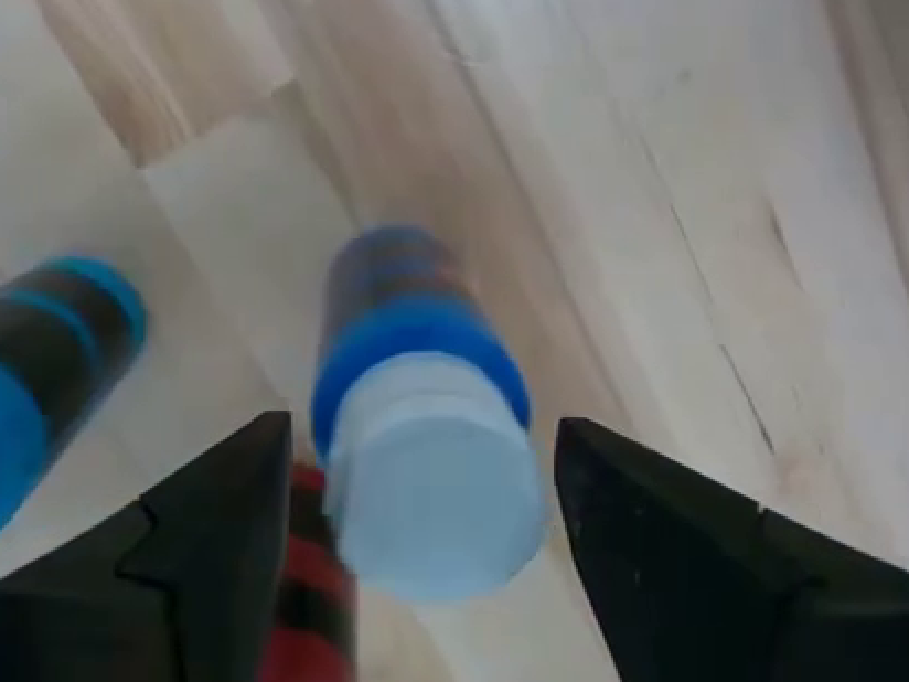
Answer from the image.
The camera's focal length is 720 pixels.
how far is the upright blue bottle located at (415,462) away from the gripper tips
2.7 cm
